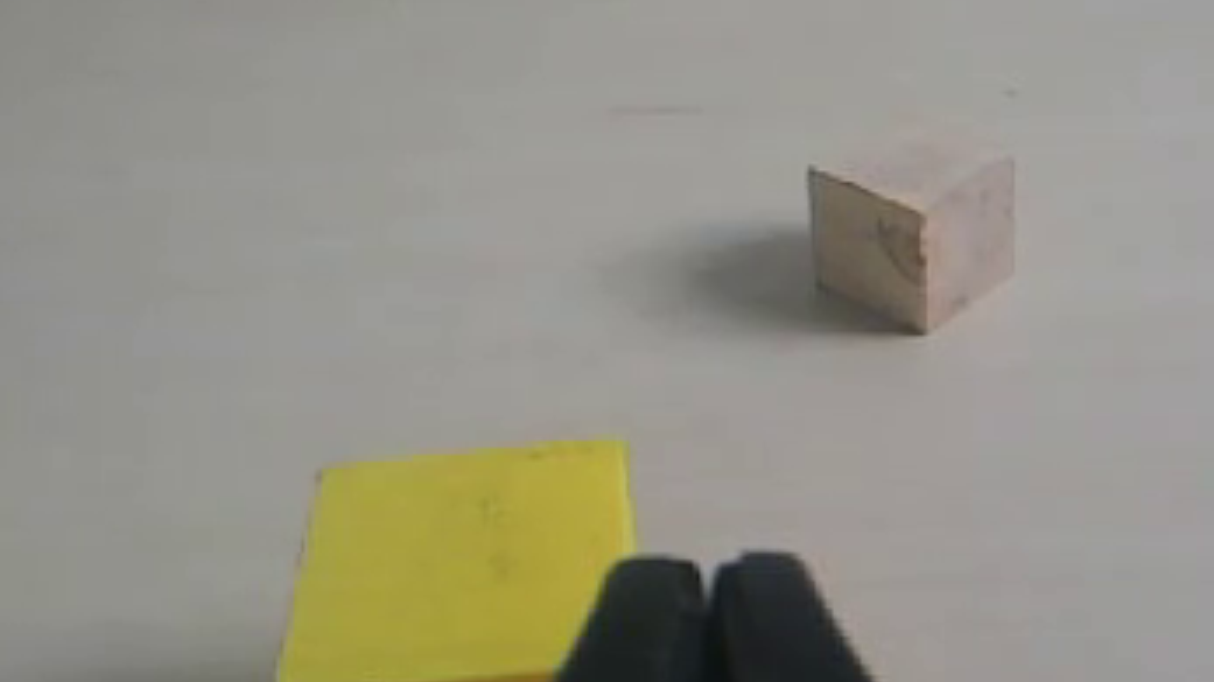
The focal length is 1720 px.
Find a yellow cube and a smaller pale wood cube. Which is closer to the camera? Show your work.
Yellow cube: pixel (456, 568), depth: about 31.1 cm
Smaller pale wood cube: pixel (907, 218), depth: about 43.9 cm
Comparison: 31.1 < 43.9
Answer: yellow cube
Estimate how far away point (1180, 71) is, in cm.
56.6
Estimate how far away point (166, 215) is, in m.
0.548
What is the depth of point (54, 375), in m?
0.477
